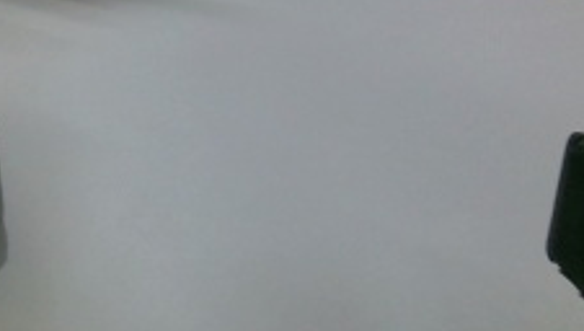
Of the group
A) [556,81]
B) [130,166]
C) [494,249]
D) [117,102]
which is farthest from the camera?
[556,81]

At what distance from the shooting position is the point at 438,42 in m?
0.331

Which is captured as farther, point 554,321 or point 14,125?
point 14,125

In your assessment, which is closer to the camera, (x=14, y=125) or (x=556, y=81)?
(x=14, y=125)

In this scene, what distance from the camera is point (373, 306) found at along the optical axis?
0.587 feet

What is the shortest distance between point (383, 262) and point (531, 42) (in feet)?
0.667

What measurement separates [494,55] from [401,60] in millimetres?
52

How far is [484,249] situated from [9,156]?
0.619ft

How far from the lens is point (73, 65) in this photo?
294 mm

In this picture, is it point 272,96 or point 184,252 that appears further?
point 272,96

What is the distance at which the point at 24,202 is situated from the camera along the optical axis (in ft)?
0.674

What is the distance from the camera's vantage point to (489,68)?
1.006ft

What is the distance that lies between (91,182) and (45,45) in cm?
14.1

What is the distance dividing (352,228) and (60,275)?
0.100m

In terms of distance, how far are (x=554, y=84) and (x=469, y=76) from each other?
4.0 centimetres

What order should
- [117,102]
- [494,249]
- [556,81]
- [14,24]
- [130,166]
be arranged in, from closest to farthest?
[494,249] < [130,166] < [117,102] < [556,81] < [14,24]

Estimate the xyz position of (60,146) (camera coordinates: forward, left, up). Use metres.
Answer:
(0.235, 0.101, 0.008)

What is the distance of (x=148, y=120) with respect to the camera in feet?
0.832

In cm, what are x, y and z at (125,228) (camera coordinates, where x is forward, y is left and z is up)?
(19.8, 6.0, -2.3)

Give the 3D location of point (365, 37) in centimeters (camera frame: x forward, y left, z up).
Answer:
(33.5, -4.3, 7.6)

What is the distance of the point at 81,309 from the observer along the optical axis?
0.170 m

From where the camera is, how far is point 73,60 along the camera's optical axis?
0.300 m

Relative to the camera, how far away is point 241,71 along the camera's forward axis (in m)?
0.295
